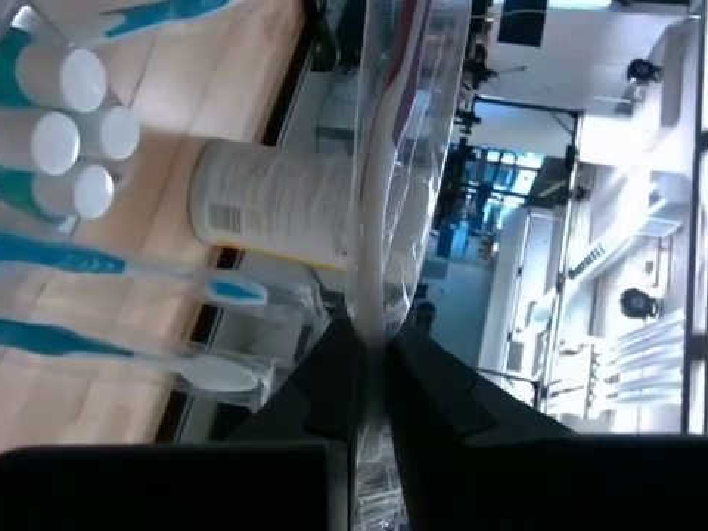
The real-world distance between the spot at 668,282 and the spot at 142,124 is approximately 4.1 meters.
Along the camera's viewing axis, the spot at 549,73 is 4.2 meters out.
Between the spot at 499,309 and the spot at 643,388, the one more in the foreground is the spot at 643,388.
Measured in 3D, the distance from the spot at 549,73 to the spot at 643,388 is 2.6 meters.
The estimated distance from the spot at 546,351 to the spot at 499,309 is 0.5 meters.
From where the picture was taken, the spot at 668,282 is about 3.6 meters away.
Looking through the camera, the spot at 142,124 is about 0.3 meters away.
